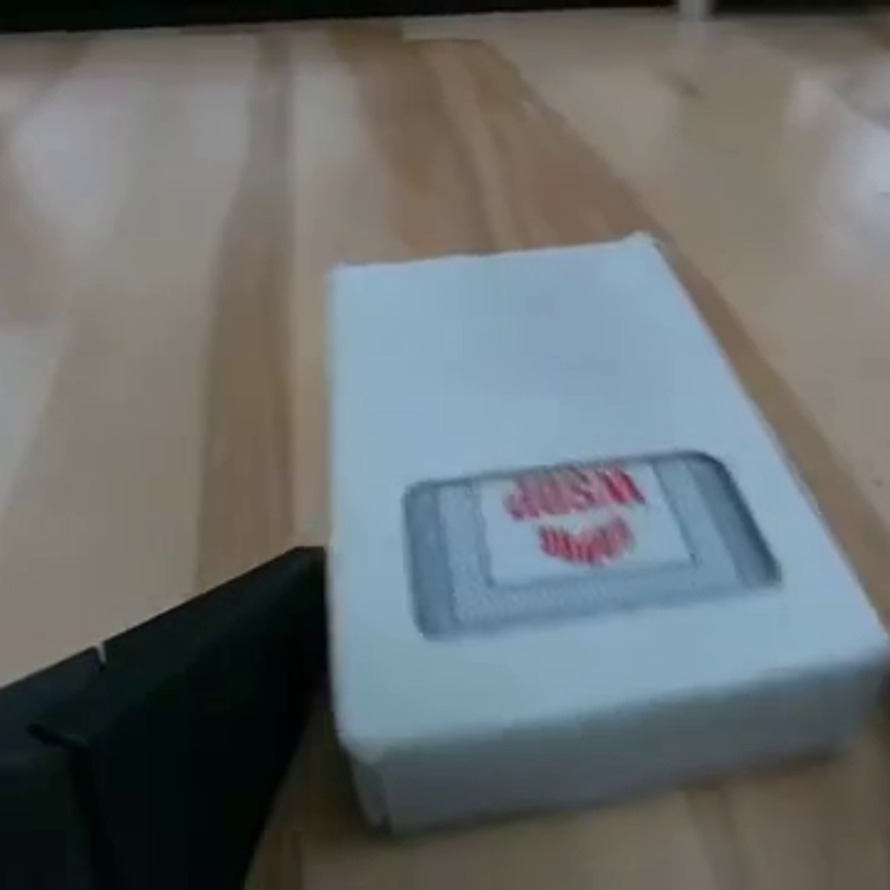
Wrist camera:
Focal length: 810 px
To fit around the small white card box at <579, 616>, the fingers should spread 6cm.
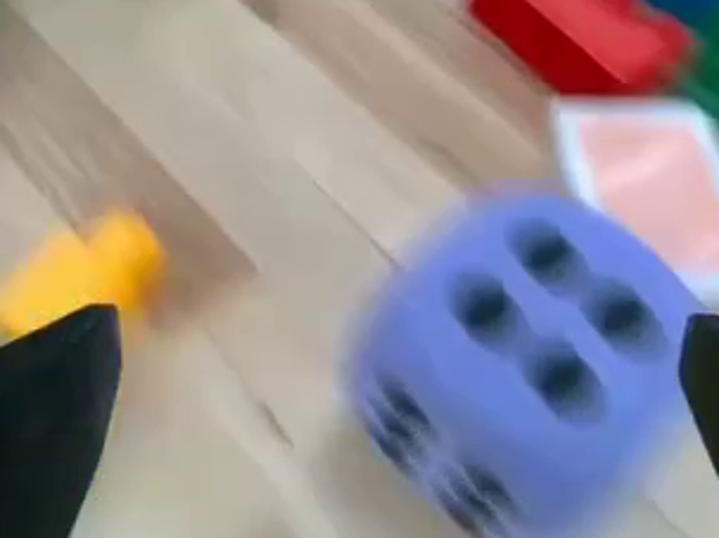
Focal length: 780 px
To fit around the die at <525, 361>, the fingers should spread 10cm.
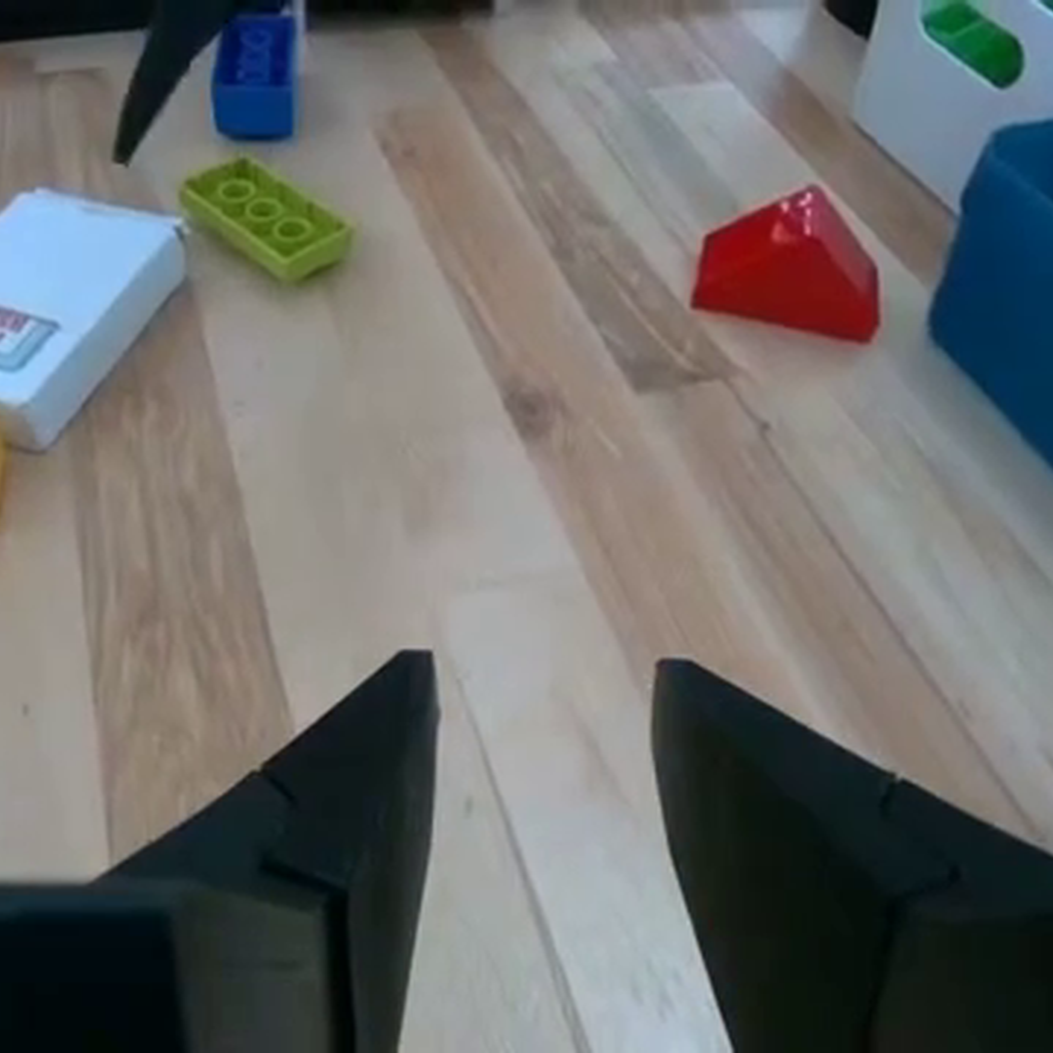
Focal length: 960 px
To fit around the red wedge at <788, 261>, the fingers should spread 6cm.
